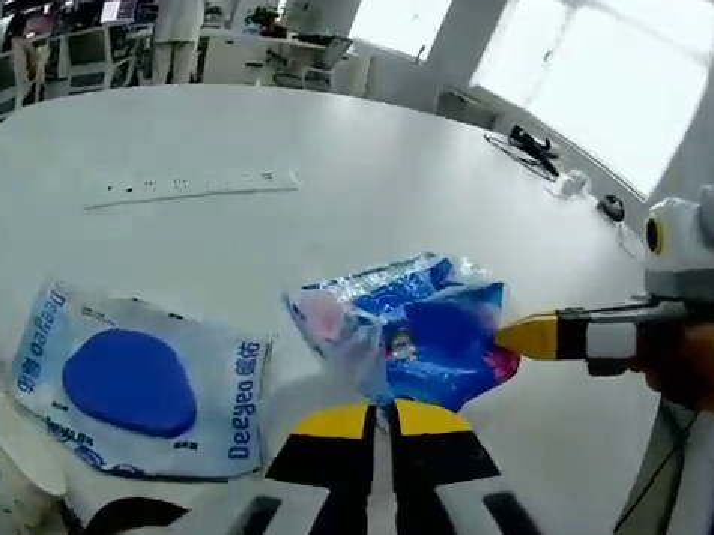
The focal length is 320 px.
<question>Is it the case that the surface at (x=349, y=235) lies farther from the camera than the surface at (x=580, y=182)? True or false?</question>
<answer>false</answer>
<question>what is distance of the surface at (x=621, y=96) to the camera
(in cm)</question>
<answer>132.0 centimetres</answer>
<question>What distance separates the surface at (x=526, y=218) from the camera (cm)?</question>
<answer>62.5 centimetres</answer>
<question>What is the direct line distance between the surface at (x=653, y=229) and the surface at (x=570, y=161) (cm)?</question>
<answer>217.3 centimetres</answer>
